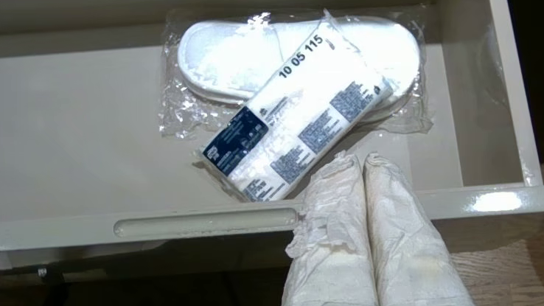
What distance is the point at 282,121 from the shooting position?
1.642ft

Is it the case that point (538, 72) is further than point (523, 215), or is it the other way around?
point (538, 72)

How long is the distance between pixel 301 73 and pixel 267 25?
0.102 meters

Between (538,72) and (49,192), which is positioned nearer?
(49,192)

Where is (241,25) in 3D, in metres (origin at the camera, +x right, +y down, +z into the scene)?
(-0.033, -0.145, 0.571)

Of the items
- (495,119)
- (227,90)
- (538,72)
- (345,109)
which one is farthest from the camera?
(538,72)

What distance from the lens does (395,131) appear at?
542 millimetres

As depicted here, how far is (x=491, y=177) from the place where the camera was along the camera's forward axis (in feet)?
1.410

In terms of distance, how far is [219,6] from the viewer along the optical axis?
585 mm

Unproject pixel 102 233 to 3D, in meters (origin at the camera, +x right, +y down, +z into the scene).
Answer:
(-0.110, 0.054, 0.321)

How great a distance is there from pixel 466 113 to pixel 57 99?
473 mm

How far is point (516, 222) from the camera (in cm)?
32.8

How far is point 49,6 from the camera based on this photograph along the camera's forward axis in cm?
58.4

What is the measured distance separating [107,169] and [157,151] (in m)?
0.059

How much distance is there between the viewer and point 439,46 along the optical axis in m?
0.568

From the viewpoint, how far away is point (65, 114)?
1.952ft

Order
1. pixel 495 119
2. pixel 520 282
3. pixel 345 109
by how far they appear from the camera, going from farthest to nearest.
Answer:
pixel 520 282, pixel 345 109, pixel 495 119

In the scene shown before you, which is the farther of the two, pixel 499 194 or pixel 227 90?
pixel 227 90

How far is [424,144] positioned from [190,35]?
29.6 centimetres

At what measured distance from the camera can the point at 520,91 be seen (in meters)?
0.384

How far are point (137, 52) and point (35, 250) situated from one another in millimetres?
340

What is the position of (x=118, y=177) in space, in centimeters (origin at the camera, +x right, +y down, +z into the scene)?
(-17.3, 2.9, 56.2)
